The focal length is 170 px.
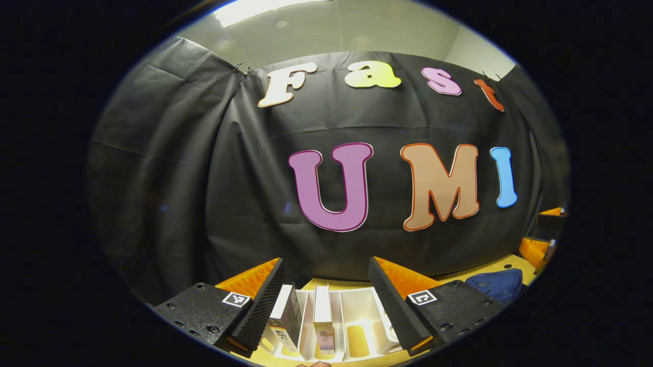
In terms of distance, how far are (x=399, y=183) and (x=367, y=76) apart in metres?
0.51

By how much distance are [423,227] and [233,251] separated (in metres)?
0.72

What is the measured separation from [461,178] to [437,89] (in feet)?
1.37

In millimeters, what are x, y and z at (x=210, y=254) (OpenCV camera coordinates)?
(-536, 348, 540)

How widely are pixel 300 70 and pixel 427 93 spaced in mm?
568

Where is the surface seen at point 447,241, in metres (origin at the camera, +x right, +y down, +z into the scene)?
(0.425, 0.220, 0.443)

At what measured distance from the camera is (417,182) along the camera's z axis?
44.4 cm

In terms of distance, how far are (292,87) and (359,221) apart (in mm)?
672

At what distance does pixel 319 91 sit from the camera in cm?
55.2

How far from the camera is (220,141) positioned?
57.1 cm

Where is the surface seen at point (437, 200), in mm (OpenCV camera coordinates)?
(350, 46, 438)

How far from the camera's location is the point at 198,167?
510 millimetres

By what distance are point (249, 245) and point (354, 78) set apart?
2.878ft

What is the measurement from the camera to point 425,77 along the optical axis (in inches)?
17.61

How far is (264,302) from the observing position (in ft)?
0.24

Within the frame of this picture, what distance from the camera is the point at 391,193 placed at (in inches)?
18.70

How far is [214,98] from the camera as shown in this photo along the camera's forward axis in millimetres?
524

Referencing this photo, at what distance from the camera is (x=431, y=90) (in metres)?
0.44
